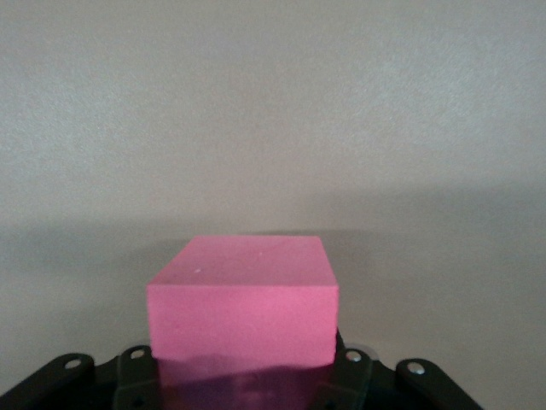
Along the depth axis, point (3, 297) lies beyond the pinkish-red block at pixel (244, 303) by 10 cm.
Looking through the camera, point (164, 154) is about 20 cm away.
In camera coordinates, point (143, 348) has a depth of 12 cm.
